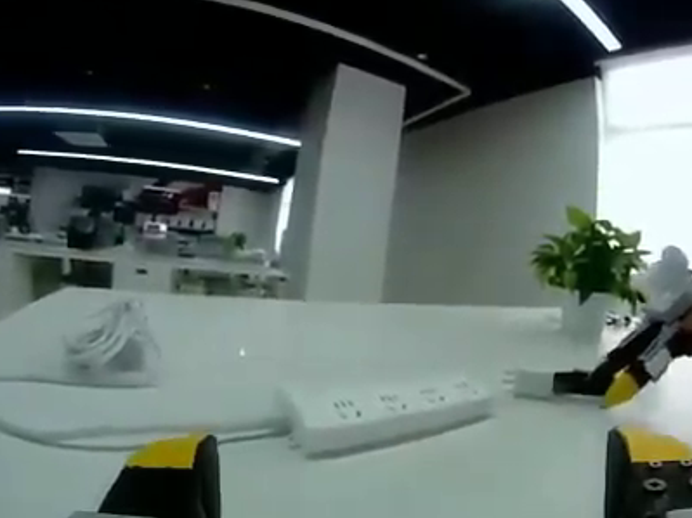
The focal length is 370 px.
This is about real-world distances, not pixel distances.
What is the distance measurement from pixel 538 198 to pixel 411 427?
2.72 meters

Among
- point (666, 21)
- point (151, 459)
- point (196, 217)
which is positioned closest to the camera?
point (151, 459)

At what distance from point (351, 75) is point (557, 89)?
176.6 cm

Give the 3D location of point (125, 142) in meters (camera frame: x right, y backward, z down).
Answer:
(-3.156, -4.324, -1.611)

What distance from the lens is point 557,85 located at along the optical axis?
240.6 centimetres

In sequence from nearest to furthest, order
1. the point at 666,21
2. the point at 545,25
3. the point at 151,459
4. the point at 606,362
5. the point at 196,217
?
1. the point at 151,459
2. the point at 606,362
3. the point at 666,21
4. the point at 545,25
5. the point at 196,217

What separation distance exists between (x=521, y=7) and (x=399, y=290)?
297.8 centimetres

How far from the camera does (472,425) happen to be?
31.7 cm

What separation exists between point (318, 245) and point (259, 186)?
248.2cm

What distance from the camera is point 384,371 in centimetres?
48.8

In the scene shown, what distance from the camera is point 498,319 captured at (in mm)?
1071

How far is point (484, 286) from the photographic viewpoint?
2.92 meters

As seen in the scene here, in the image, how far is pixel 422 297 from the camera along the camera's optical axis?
3601 mm

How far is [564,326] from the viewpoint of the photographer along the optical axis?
896 millimetres

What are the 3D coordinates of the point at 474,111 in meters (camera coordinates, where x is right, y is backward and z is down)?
(1.204, -3.222, -1.452)

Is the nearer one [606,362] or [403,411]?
[403,411]

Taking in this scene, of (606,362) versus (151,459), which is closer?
(151,459)

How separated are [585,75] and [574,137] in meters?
0.57

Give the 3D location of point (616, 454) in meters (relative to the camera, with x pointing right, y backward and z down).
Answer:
(0.076, -0.074, 0.058)

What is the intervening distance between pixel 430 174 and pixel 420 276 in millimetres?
1071

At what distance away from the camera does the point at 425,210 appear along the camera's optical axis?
3.68m

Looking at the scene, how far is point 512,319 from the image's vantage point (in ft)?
3.49

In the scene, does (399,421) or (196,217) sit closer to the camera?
(399,421)
